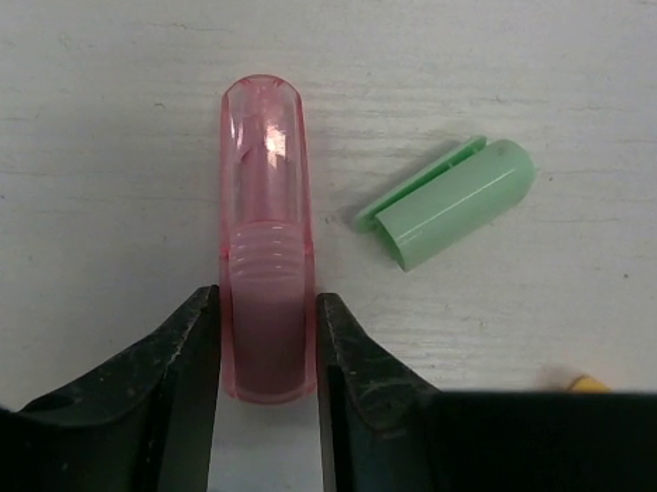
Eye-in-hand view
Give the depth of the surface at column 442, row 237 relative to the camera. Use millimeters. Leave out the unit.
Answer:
138
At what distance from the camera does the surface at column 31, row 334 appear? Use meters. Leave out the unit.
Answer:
0.148
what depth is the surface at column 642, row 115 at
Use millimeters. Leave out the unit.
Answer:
158
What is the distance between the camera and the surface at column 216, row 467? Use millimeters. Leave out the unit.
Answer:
158
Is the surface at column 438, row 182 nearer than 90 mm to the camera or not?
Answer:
no
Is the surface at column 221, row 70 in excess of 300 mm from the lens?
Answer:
no
